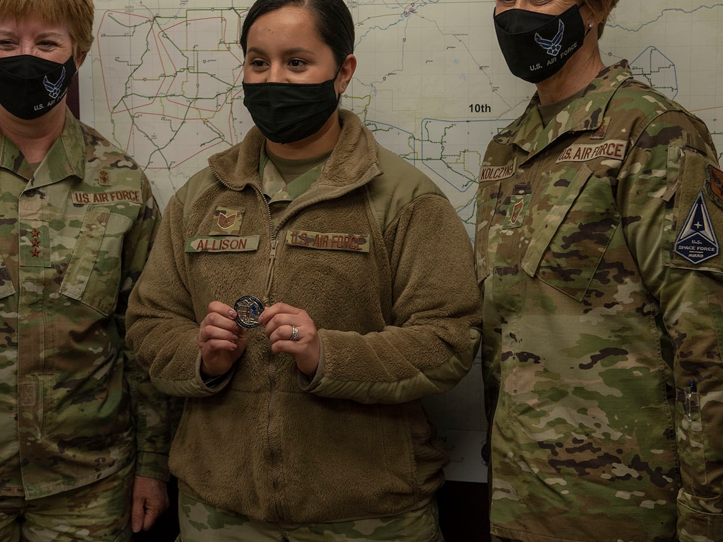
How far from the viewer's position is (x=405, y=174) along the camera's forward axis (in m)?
1.66

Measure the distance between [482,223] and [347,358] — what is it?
0.42m

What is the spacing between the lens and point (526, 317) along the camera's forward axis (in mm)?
1563

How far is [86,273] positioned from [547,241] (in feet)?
3.16

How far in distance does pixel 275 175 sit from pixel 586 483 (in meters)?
0.84

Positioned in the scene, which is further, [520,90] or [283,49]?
[520,90]

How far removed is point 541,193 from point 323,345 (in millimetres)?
497

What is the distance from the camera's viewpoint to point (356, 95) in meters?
2.07

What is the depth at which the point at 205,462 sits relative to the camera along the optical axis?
1630 mm

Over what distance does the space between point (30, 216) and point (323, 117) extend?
675 millimetres

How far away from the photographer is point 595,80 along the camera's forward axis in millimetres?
1560

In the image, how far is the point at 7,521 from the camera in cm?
174

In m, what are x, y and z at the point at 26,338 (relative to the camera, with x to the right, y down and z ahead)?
(-0.72, 0.15, 1.69)

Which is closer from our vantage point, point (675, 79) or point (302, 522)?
point (302, 522)

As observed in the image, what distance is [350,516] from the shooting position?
62.8 inches

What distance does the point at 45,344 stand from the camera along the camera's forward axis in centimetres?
170

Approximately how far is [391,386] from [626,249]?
488mm

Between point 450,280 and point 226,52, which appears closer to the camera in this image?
point 450,280

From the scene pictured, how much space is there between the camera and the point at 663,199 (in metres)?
1.42

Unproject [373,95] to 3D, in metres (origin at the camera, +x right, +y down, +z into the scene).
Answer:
(0.03, -0.45, 2.07)

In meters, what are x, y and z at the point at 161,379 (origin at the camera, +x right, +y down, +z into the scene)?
(-0.40, 0.22, 1.60)
